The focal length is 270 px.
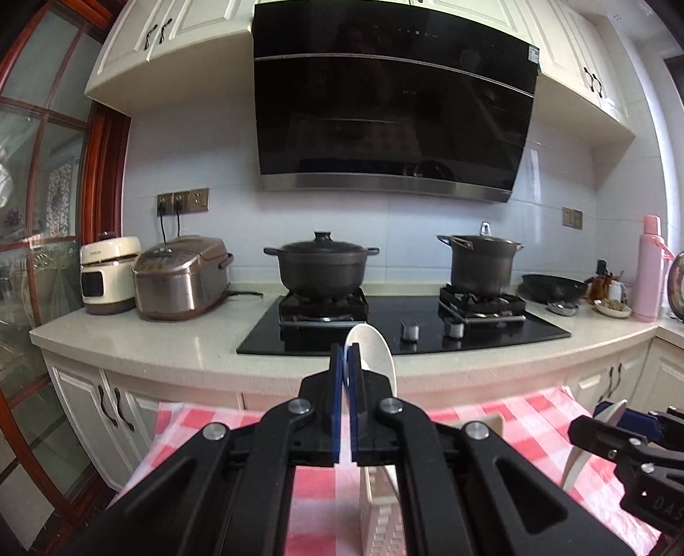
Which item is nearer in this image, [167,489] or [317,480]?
[167,489]

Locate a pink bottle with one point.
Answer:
[649,268]

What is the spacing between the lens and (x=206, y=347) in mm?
501

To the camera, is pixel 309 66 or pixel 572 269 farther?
pixel 572 269

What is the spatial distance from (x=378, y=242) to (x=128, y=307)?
0.90 metres

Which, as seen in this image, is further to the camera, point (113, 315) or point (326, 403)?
point (113, 315)

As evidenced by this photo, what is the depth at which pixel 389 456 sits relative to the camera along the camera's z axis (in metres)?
0.07

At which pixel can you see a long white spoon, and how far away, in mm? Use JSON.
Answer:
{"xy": [374, 348], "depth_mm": 133}

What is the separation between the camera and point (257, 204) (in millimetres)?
950

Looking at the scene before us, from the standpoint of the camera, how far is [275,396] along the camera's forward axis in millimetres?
436

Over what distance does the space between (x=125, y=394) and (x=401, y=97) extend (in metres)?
1.07

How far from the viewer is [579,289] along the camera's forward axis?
0.76 meters

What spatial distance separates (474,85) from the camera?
61.9 centimetres

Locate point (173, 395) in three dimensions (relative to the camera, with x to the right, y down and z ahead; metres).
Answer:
(-0.339, 0.234, 0.439)

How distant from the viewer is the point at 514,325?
61.2cm

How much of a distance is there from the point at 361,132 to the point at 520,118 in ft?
1.83

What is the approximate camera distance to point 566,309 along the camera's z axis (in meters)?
0.67

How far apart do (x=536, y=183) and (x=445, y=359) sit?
1017 mm

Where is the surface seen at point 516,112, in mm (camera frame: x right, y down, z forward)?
(574, -556, 654)
